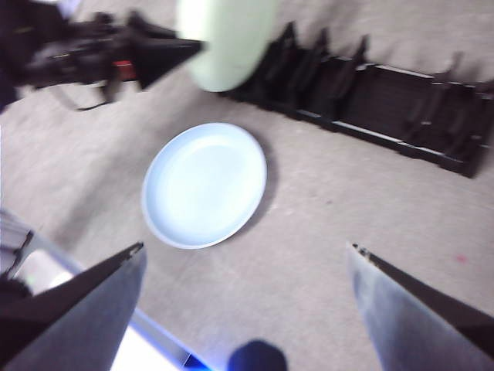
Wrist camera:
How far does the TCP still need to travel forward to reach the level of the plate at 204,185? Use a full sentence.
The approach-axis offset between the TCP and the plate at 204,185 is 38.1 centimeters.
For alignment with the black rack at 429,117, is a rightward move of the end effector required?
yes
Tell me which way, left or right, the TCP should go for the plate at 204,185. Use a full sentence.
Relative to the gripper, the plate at 204,185 is on the left.
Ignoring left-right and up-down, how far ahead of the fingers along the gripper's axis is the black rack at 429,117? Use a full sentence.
To be level with the black rack at 429,117, the gripper must still advance 33.3 centimeters.
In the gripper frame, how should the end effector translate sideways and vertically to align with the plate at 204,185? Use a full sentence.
The sideways and vertical offset from the gripper's axis to the plate at 204,185 is 7.3 centimeters left and 12.1 centimeters down.
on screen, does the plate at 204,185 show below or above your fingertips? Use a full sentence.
In the shot, the plate at 204,185 is above the fingertips.
